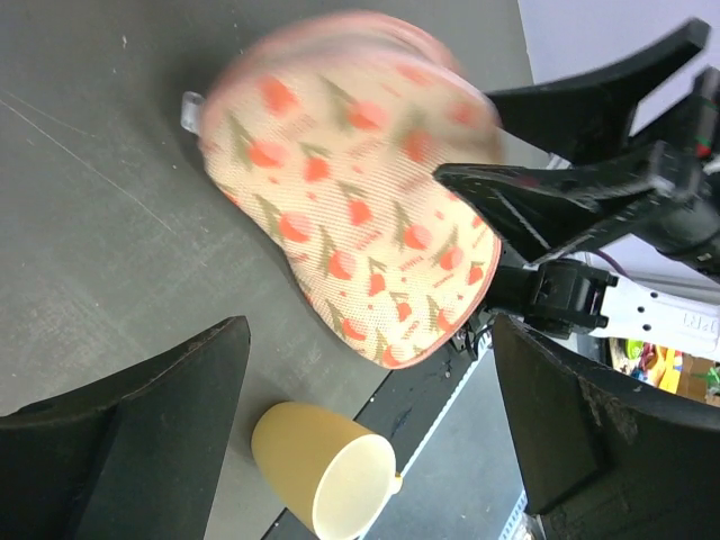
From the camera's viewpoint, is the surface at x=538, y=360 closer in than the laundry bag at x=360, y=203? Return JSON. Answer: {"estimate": true}
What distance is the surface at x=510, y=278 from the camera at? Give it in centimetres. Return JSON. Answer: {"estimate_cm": 53.8}
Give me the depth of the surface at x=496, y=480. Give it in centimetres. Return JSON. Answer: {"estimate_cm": 70.1}
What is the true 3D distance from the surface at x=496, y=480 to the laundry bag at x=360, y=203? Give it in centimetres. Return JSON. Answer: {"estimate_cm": 59.0}
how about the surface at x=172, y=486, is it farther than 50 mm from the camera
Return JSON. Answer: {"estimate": true}
